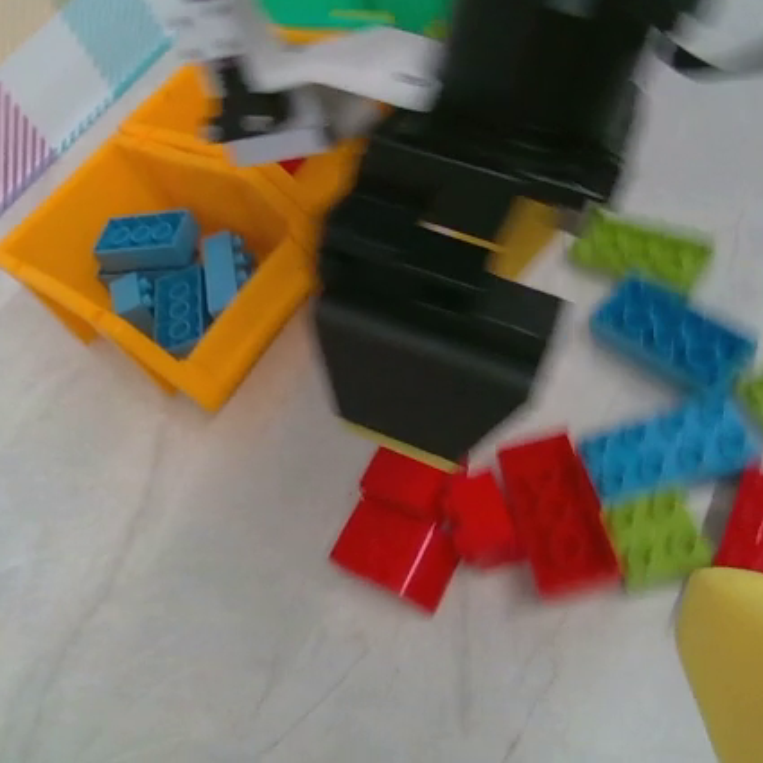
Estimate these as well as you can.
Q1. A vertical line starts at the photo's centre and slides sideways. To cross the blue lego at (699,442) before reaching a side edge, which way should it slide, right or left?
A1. Right

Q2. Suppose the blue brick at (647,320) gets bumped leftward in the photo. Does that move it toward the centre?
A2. Yes

